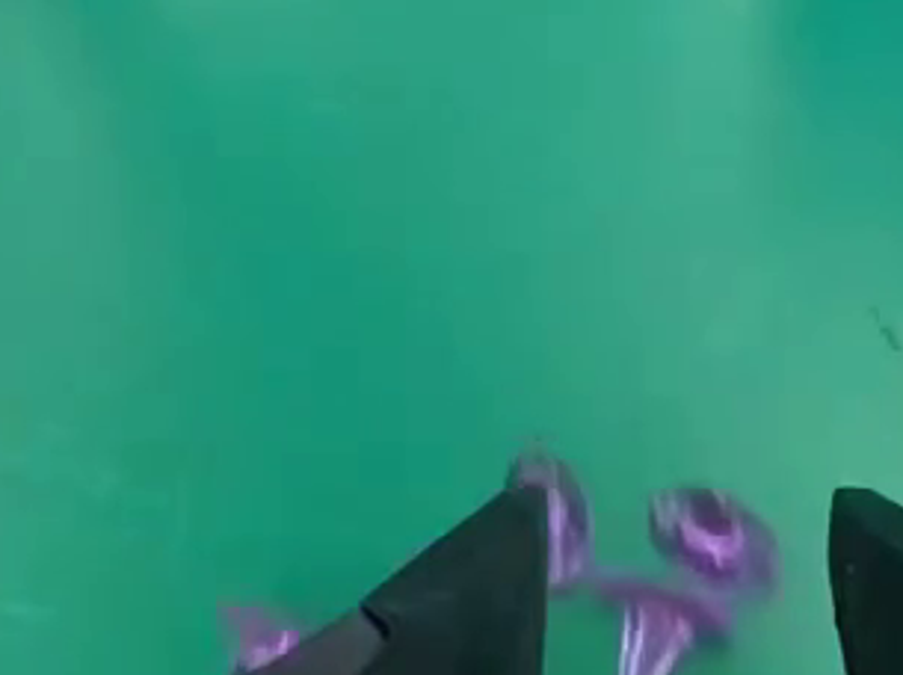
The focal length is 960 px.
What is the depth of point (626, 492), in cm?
17.1
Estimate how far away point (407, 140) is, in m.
0.21
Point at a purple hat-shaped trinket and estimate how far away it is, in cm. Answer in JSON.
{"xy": [709, 534], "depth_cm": 16.6}
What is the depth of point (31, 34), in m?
0.23
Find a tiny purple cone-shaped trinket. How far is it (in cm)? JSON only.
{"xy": [540, 466], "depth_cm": 17.4}
